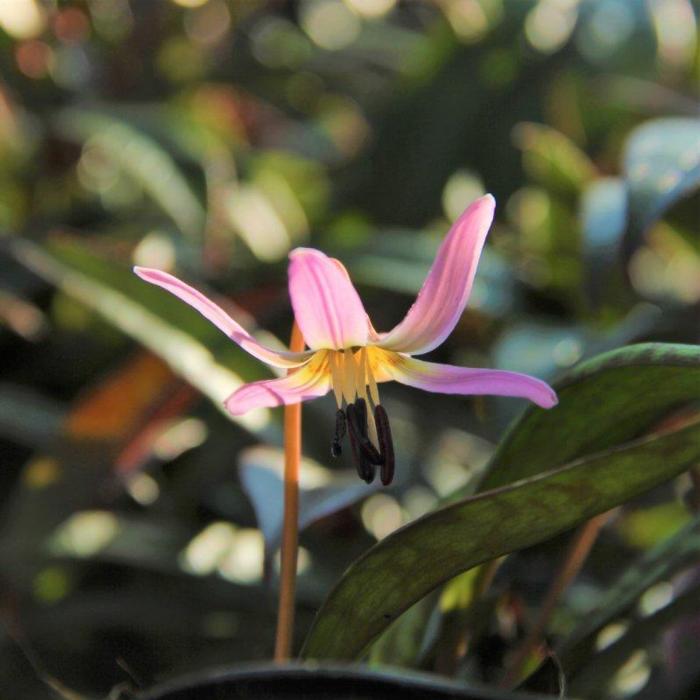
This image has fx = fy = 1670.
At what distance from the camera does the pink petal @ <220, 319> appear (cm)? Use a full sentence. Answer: From where the picture was taken, the pink petal @ <220, 319> is about 22 centimetres away.
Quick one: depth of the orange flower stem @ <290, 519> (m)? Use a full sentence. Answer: The range from the camera to the orange flower stem @ <290, 519> is 0.23 metres.
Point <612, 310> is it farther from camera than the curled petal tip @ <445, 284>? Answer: Yes
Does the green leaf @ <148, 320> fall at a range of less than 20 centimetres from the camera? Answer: No
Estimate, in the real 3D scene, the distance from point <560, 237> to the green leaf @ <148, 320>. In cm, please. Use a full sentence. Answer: The vector from point <560, 237> to the green leaf @ <148, 320> has a length of 14 centimetres.
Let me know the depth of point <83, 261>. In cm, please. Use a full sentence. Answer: The camera sees point <83, 261> at a depth of 33 centimetres.
